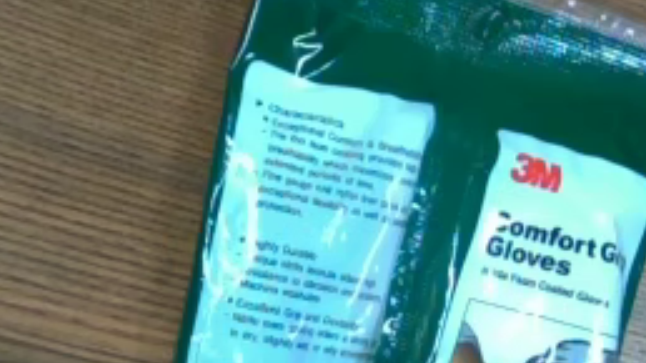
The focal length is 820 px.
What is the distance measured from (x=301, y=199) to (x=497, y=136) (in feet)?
0.189

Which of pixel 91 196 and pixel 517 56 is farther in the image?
pixel 517 56

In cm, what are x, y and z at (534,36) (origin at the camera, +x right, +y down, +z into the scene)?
(5.5, -3.9, 22.9)

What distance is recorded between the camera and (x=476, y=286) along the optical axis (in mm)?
224

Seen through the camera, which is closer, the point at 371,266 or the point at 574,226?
the point at 371,266

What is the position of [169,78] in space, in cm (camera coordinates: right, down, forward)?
(-4.0, -2.6, 20.5)

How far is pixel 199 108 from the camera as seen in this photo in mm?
208

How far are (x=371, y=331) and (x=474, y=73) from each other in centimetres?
7.2

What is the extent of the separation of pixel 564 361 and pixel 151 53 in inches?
5.50

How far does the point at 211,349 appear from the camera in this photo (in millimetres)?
192

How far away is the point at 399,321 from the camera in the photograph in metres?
0.215

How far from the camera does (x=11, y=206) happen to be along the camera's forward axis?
0.189m

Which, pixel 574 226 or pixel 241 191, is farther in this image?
pixel 574 226

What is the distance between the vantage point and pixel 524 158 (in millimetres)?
227

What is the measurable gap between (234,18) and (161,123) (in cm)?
3.4

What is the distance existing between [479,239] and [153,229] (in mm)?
86

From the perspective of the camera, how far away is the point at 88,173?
0.196 metres

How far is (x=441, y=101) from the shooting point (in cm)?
21.7

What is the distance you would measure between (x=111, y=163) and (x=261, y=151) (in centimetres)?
3.8

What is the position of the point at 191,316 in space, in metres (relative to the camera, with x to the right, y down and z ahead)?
(-0.032, 0.033, 0.194)

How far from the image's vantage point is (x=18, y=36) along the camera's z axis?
0.623ft
